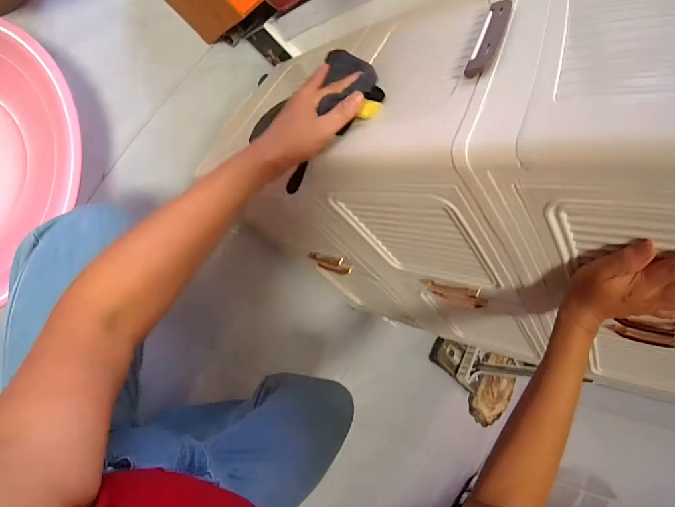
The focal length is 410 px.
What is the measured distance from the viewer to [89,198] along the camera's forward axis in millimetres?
646

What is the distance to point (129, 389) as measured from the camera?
16.93 inches

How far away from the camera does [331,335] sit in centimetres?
105.3

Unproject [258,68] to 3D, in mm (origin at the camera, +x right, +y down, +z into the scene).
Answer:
(-162, -398, 813)

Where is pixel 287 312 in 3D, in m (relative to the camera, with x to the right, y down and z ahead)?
(-0.113, 0.138, 0.945)

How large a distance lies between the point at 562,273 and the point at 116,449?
492 millimetres

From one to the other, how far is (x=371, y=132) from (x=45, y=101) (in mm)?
474

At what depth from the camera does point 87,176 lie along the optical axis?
633 millimetres

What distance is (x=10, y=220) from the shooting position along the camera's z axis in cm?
53.6

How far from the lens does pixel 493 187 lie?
0.307 metres

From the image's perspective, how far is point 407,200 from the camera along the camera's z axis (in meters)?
0.405

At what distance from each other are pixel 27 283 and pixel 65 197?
0.185m

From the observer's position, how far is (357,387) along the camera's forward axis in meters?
1.236

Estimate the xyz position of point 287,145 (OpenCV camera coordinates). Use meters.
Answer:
(-0.048, -0.107, 0.395)

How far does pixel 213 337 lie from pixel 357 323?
404 mm

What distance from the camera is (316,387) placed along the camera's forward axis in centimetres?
66.8

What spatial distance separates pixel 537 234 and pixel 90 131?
728 millimetres
